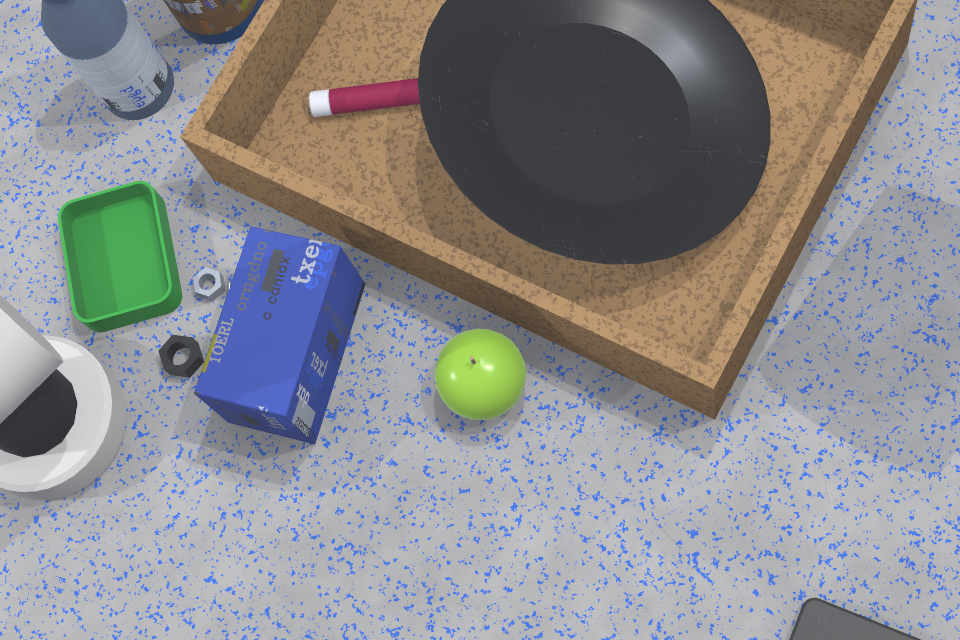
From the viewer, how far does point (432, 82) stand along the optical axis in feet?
3.478

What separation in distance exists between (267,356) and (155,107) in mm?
256

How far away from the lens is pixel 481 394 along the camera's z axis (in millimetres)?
1025

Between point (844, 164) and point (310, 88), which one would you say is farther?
point (310, 88)

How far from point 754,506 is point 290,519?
1.005 feet

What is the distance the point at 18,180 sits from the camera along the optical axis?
1.181 meters

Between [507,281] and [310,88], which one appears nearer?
[507,281]

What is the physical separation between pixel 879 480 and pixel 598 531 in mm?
182

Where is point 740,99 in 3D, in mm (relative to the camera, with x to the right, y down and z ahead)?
(180, -153, 1107)

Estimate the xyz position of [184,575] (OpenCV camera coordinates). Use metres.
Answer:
(-0.197, 0.171, 1.068)

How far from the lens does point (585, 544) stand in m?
1.034

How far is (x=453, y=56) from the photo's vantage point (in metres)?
1.076

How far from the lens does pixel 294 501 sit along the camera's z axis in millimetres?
1073

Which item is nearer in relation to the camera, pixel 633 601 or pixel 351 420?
pixel 633 601

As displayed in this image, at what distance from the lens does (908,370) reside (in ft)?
3.406

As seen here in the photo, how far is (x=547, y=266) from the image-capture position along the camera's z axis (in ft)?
3.591

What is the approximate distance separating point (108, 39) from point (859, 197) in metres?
0.519

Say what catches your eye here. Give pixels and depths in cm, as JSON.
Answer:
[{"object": "nut", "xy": [205, 276], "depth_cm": 112.7}]
